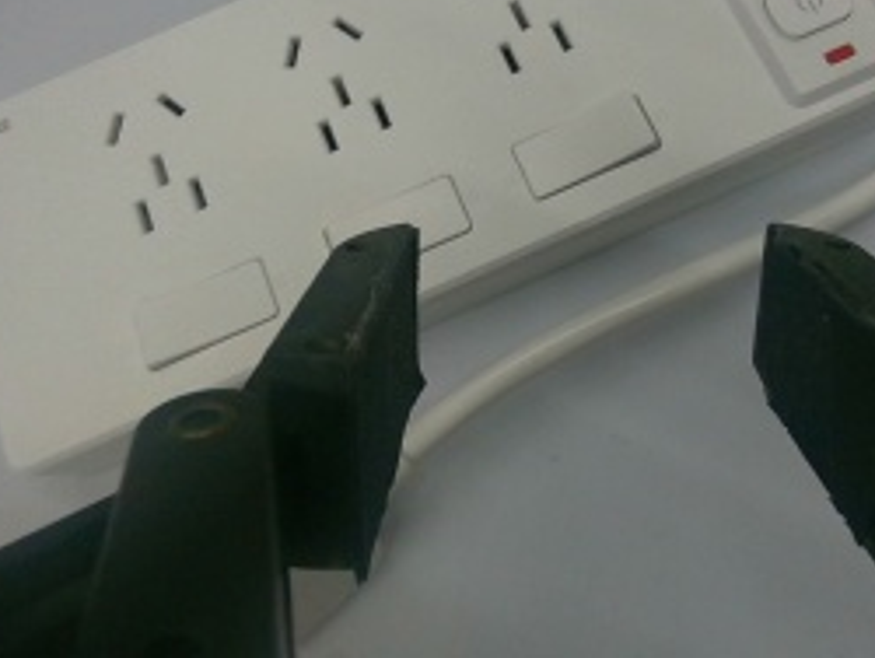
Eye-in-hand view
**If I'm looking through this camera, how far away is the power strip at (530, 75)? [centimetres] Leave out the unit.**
16.8

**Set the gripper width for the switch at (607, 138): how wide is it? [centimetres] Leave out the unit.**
1.4

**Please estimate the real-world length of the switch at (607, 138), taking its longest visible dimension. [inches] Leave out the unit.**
1.1

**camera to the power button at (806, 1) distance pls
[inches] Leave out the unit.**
6.5

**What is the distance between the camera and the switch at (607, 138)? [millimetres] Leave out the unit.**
162

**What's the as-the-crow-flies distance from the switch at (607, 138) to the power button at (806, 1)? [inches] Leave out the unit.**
2.1

